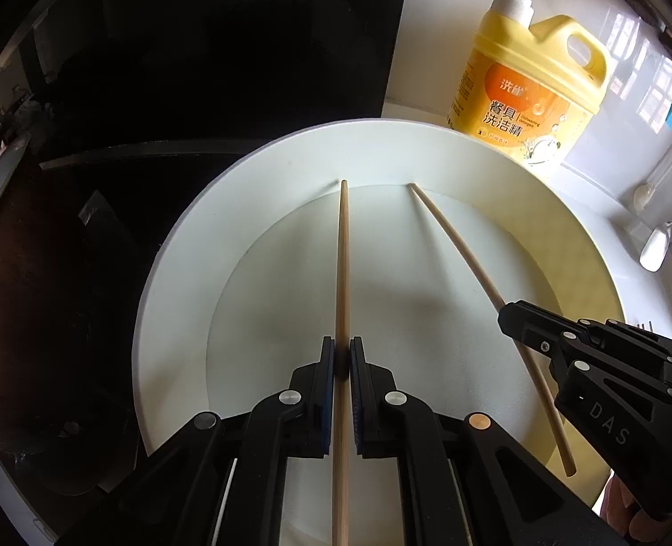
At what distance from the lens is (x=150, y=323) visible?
92 mm

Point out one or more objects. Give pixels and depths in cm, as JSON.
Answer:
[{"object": "large white plate", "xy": [181, 255], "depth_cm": 11.4}, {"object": "yellow dish detergent jug", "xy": [527, 85], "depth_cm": 13.6}, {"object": "wooden chopstick", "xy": [342, 263], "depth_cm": 15.2}]

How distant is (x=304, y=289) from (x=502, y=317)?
0.383 feet

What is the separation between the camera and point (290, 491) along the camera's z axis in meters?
0.107

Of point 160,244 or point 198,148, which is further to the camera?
point 198,148

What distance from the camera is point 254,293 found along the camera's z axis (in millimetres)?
158

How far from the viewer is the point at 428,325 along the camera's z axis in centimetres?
15.5

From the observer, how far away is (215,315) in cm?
14.9

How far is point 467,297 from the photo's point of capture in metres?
0.166

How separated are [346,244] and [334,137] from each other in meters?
0.070

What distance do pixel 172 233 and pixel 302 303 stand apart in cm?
8.2

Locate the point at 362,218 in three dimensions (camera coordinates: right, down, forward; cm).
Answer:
(1.9, -3.8, 18.8)

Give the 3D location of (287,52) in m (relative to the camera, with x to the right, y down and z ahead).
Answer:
(-0.040, -0.179, 0.165)

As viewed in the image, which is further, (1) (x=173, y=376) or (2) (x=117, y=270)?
(2) (x=117, y=270)

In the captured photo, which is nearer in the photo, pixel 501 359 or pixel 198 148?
pixel 501 359

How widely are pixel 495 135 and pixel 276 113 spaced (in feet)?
0.656

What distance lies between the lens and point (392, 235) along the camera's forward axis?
183 mm

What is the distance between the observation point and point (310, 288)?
16.2cm
